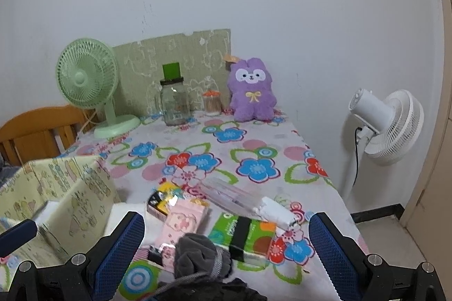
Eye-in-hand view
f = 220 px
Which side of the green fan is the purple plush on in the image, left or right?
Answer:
right
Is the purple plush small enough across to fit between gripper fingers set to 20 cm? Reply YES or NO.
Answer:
YES
